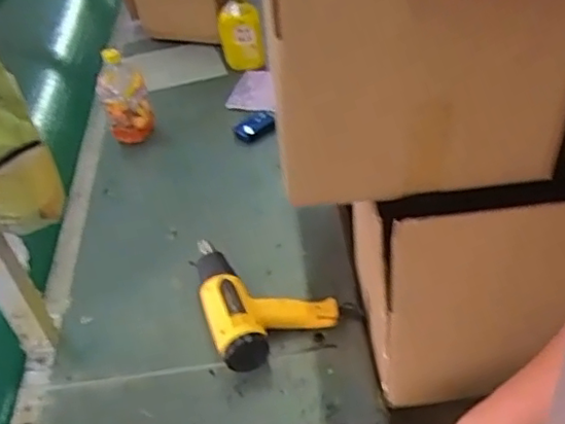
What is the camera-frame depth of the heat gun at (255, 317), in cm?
101.8
